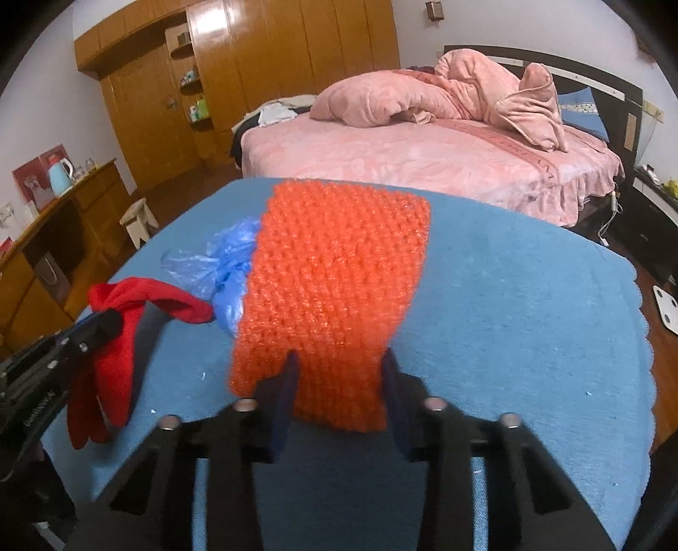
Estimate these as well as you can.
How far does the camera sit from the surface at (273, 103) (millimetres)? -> 1243 mm
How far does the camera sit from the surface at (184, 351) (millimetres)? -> 161 mm
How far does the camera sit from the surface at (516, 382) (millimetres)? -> 114 mm
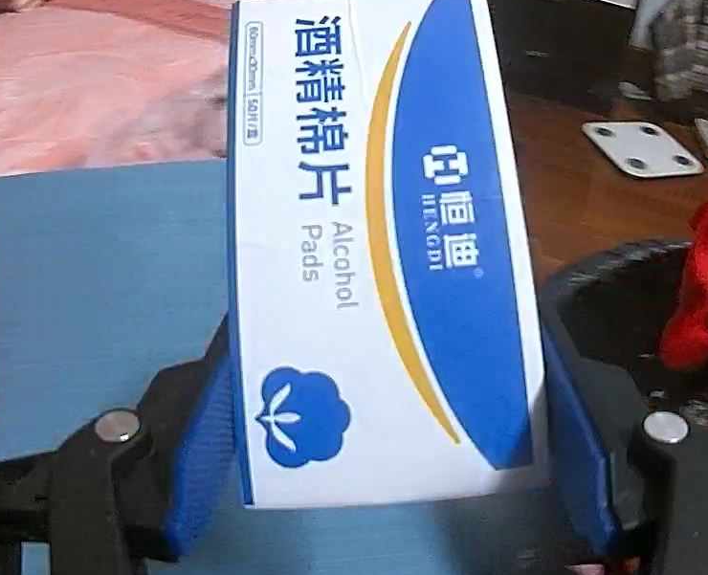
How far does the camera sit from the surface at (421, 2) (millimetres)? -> 110 mm
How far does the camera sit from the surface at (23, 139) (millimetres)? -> 566 mm
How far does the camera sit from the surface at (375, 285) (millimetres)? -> 103 mm
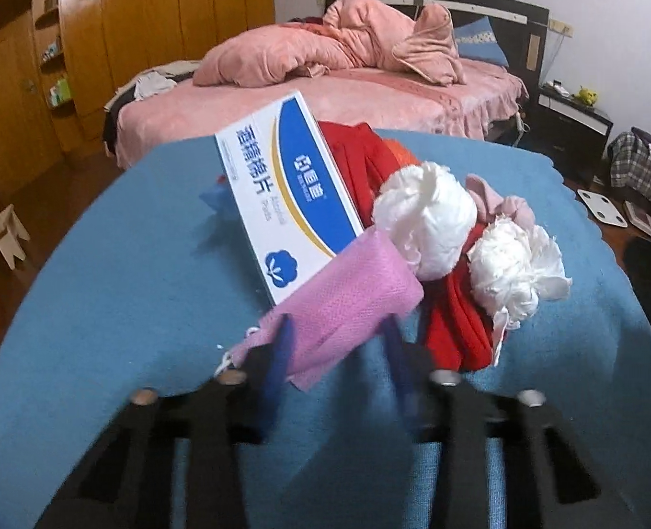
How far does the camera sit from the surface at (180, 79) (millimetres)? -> 1145 mm
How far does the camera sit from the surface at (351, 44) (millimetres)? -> 924 mm
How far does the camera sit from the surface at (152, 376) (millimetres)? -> 139 mm
